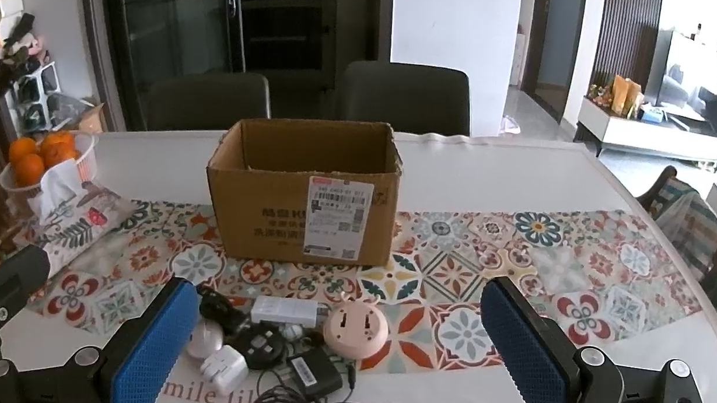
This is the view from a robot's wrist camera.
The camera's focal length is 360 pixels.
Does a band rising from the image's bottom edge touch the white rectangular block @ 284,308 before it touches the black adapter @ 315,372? no
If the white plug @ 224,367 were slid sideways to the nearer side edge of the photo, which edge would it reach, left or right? left
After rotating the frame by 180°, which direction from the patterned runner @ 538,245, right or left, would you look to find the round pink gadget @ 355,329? right
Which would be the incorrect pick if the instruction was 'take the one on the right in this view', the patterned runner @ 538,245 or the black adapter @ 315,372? the black adapter
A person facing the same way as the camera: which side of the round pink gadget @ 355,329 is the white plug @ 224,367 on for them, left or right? left
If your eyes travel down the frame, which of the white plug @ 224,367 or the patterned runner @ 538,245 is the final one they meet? the white plug
